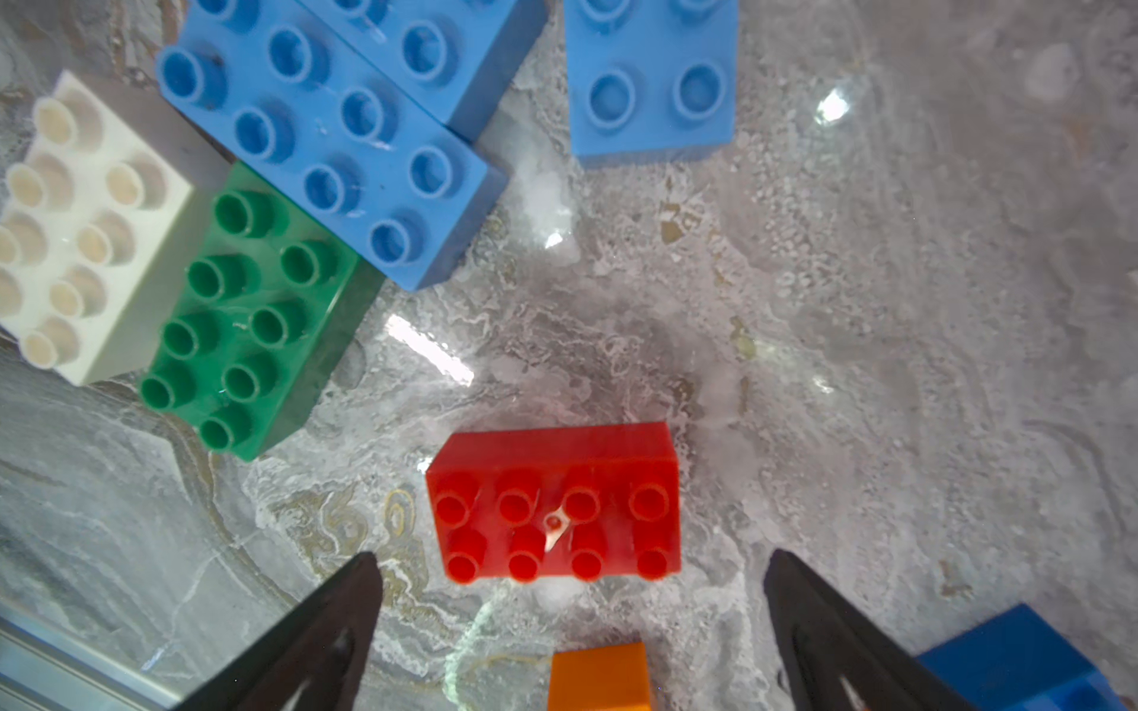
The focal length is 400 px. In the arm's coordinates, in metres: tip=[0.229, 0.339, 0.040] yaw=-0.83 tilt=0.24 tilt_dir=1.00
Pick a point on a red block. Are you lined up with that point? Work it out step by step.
Red block: pixel (575, 492)
Going straight down, the gripper lands at: (573, 559)
Offset right in the picture: about 0.001 m
Offset up in the picture: about 0.017 m
Picture right, in the arm's axes = (cos(yaw), sin(yaw)) = (cos(-0.83), sin(-0.83)) = (0.675, -0.738)
Picture up, in the arm's axes = (-sin(yaw), cos(yaw)) = (0.738, 0.675)
Move = offset right * picture right + offset up * picture up = 0.001 * (0.675, -0.738) + 0.017 * (0.738, 0.675) = (0.013, 0.011) m
Target = tip + move = (0.229, 0.339) + (0.013, 0.011) = (0.242, 0.350) m
Distance to move = sqrt(0.013^2 + 0.011^2) = 0.017 m
Lined up (within 0.02 m)? 0.017 < 0.02, so yes
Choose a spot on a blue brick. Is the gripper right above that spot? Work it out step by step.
Blue brick: pixel (258, 72)
Going straight down, the gripper lands at: (573, 559)
Offset right in the picture: about -0.065 m
Offset up in the picture: about 0.103 m
Picture right, in the arm's axes = (cos(yaw), sin(yaw)) = (cos(-0.83), sin(-0.83)) = (0.675, -0.738)
Picture up, in the arm's axes = (-sin(yaw), cos(yaw)) = (0.738, 0.675)
Move = offset right * picture right + offset up * picture up = -0.065 * (0.675, -0.738) + 0.103 * (0.738, 0.675) = (0.032, 0.117) m
Target = tip + move = (0.229, 0.339) + (0.032, 0.117) = (0.261, 0.456) m
Distance to move = sqrt(0.032^2 + 0.117^2) = 0.121 m
Lined up (within 0.02 m)? 0.121 >= 0.02, so no
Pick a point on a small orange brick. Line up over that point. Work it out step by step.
Small orange brick: pixel (598, 679)
Going straight down, the gripper lands at: (573, 559)
Offset right in the picture: about 0.007 m
Offset up in the picture: about -0.053 m
Picture right, in the arm's axes = (cos(yaw), sin(yaw)) = (cos(-0.83), sin(-0.83)) = (0.675, -0.738)
Picture up, in the arm's axes = (-sin(yaw), cos(yaw)) = (0.738, 0.675)
Move = offset right * picture right + offset up * picture up = 0.007 * (0.675, -0.738) + (-0.053) * (0.738, 0.675) = (-0.034, -0.041) m
Target = tip + move = (0.229, 0.339) + (-0.034, -0.041) = (0.195, 0.298) m
Distance to move = sqrt((-0.034)^2 + (-0.041)^2) = 0.053 m
Already lined up (within 0.02 m)? 0.053 >= 0.02, so no
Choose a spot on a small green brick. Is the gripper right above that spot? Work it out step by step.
Small green brick: pixel (278, 294)
Going straight down, the gripper lands at: (573, 559)
Offset right in the picture: about -0.069 m
Offset up in the picture: about 0.061 m
Picture right, in the arm's axes = (cos(yaw), sin(yaw)) = (cos(-0.83), sin(-0.83)) = (0.675, -0.738)
Picture up, in the arm's axes = (-sin(yaw), cos(yaw)) = (0.738, 0.675)
Move = offset right * picture right + offset up * picture up = -0.069 * (0.675, -0.738) + 0.061 * (0.738, 0.675) = (-0.002, 0.092) m
Target = tip + move = (0.229, 0.339) + (-0.002, 0.092) = (0.227, 0.431) m
Distance to move = sqrt((-0.002)^2 + 0.092^2) = 0.092 m
Lined up (within 0.02 m)? 0.092 >= 0.02, so no
